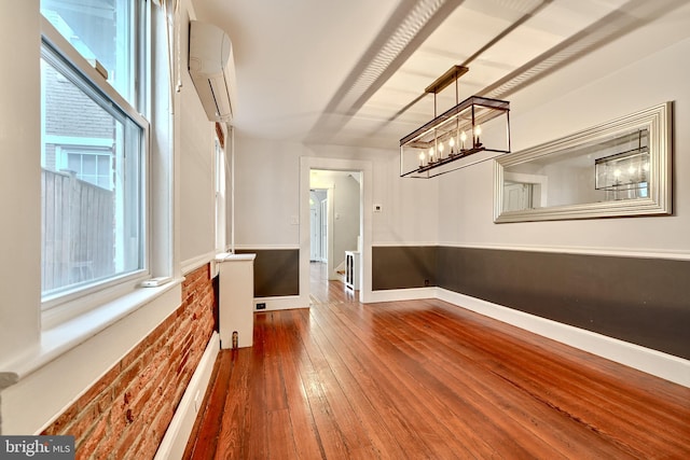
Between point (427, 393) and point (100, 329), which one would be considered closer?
point (100, 329)

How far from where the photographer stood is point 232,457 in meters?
1.44

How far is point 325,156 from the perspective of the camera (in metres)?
4.41

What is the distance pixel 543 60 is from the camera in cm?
230

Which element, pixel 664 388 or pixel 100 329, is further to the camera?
pixel 664 388

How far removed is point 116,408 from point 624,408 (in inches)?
106

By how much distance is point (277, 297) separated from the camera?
4164 millimetres

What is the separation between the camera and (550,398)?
193 cm

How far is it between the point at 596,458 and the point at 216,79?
291 centimetres

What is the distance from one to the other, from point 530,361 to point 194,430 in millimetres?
2606

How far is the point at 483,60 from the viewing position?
227cm

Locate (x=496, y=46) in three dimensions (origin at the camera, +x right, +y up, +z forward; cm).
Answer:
(111, 135, 210)

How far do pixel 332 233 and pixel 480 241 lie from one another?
3.64m

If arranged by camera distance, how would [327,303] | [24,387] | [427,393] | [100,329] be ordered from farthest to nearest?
[327,303]
[427,393]
[100,329]
[24,387]

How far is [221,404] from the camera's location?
186 centimetres

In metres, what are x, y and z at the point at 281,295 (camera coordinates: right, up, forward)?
(-0.93, -0.97, 4.19)

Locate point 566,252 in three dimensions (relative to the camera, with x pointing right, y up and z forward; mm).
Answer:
(2239, -229, 2881)

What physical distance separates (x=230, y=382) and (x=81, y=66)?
6.87 feet

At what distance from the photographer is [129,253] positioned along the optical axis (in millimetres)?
1138

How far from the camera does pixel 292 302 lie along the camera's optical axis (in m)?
4.22

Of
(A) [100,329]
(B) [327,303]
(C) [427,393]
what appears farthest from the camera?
(B) [327,303]

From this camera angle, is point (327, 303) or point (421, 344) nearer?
point (421, 344)

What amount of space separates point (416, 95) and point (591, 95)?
159 centimetres
